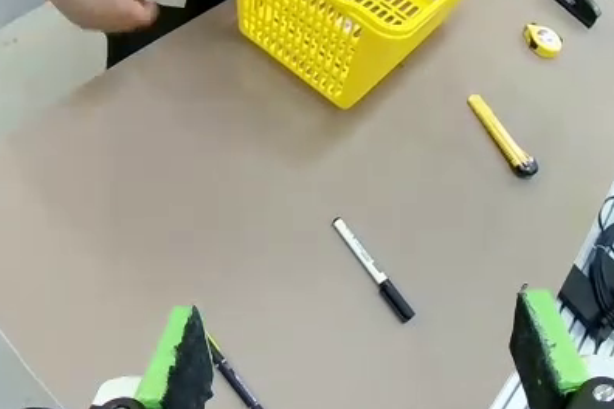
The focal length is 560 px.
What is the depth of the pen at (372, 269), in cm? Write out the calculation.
True span ≈ 13.8 cm
Edge pixels: (334, 219), (410, 320)
Apparent span = √((410 - 334)² + (320 - 219)²) = 126 px
Depth = focal length · true span / apparent span = 560 · 13.8 / 126 = 61.3 cm
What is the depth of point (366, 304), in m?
0.58
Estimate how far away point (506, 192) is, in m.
0.71
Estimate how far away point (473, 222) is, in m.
0.67
